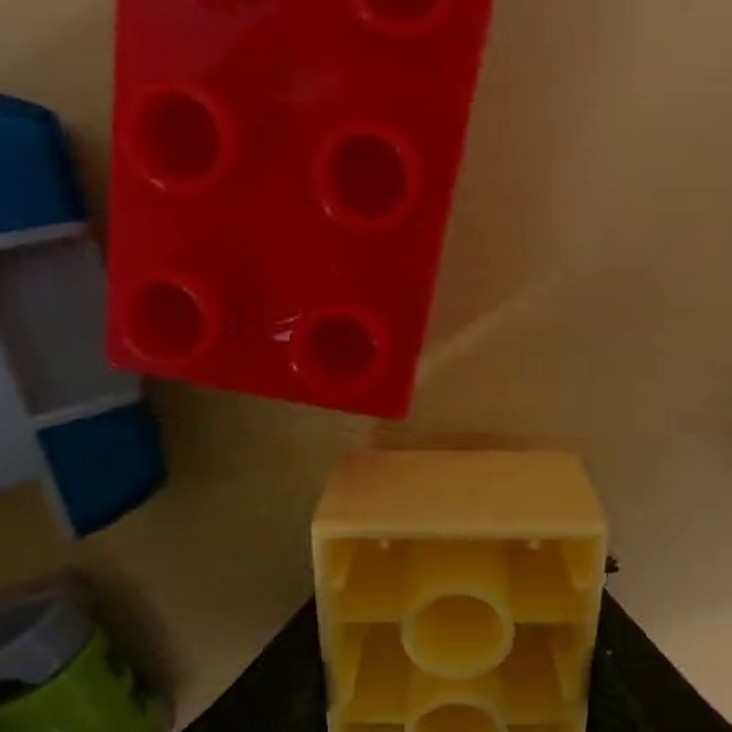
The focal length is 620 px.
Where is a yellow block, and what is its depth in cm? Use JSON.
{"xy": [459, 613], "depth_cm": 7.6}
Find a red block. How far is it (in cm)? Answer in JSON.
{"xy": [292, 207], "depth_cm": 5.7}
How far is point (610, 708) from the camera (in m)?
0.07
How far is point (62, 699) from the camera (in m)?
0.08
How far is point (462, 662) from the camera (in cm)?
7.3
